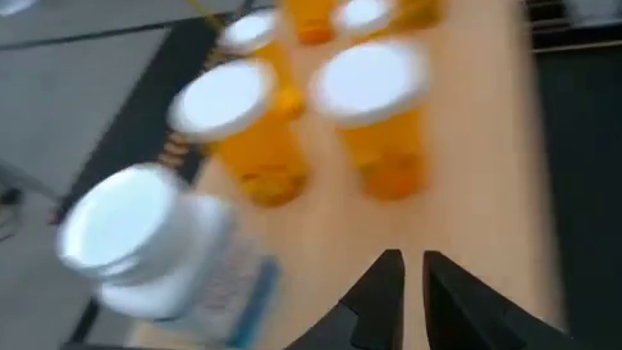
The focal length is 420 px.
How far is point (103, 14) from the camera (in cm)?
295.7
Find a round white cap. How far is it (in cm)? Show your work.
Position in the image: (364, 14)
Edges: (335, 24), (395, 5)
Size in pixels = √((395 − 335)² + (24 − 5)²) = 63 px
True size ≈ 3.1 cm
Depth = focal length × true size ÷ size in pixels = 420 × 3.1 ÷ 63 = 20.7 cm
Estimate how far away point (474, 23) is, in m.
0.271
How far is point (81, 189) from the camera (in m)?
1.878
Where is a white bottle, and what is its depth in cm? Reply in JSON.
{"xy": [154, 241], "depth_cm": 12.0}
